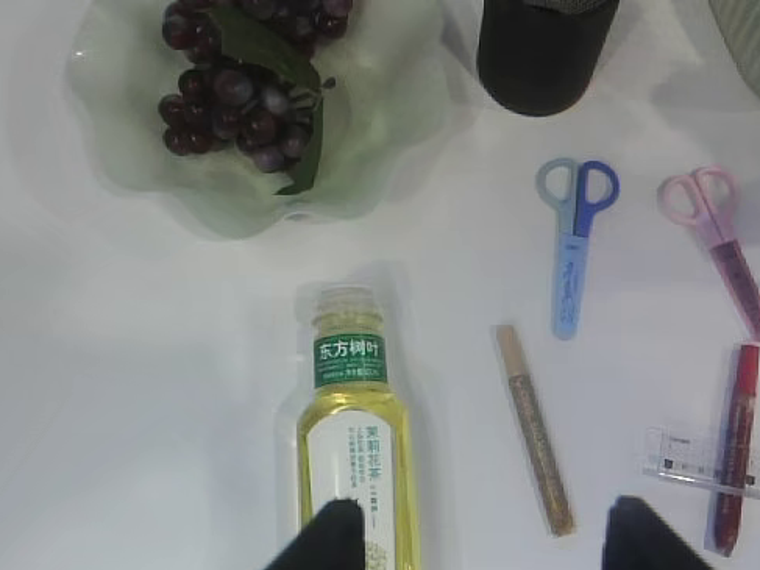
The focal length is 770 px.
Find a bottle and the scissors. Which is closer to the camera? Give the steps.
Bottle: at (355, 453), depth: about 39.6 cm
Scissors: at (576, 211), depth: about 49.6 cm
Compare the depths: 39.6 < 49.6
Answer: bottle
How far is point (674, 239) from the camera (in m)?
0.502
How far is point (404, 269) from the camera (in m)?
0.485
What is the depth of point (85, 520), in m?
0.438
